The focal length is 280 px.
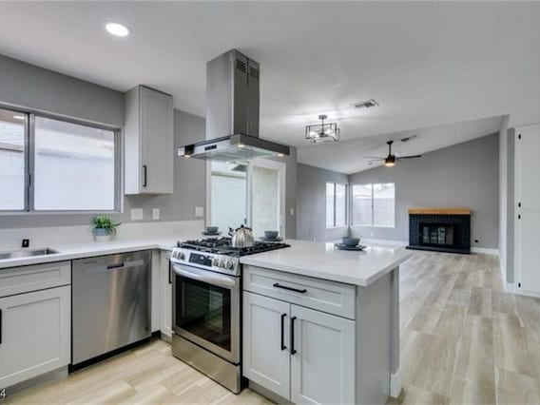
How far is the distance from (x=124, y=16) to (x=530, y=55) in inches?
120

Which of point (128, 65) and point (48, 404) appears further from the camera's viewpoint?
point (128, 65)

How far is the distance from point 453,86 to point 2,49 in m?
4.02

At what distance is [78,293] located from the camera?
2.04 metres

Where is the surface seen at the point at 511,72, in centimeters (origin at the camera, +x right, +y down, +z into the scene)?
(215, -116, 261)

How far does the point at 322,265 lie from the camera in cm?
165

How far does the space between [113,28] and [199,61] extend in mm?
662

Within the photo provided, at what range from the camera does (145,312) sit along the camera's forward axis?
8.20 ft

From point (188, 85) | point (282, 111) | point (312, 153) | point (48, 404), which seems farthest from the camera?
point (312, 153)

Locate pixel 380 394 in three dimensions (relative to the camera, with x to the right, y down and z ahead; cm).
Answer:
(68, 119, 178)

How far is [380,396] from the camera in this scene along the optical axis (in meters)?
1.78

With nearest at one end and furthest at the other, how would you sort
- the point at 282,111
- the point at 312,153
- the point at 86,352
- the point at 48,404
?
the point at 48,404 < the point at 86,352 < the point at 282,111 < the point at 312,153

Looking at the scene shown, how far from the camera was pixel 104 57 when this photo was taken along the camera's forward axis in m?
2.24

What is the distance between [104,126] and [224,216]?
198 centimetres

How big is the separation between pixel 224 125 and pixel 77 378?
221cm

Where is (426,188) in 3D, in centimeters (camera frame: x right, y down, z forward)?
(483, -43, 896)

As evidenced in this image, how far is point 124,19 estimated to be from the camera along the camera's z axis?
1.77 meters

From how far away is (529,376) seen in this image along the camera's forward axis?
2238mm

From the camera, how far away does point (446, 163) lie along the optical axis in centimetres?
861

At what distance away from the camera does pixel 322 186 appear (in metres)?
9.10

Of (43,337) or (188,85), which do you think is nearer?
(43,337)

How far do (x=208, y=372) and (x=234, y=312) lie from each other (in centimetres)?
58

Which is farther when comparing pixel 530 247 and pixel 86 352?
pixel 530 247
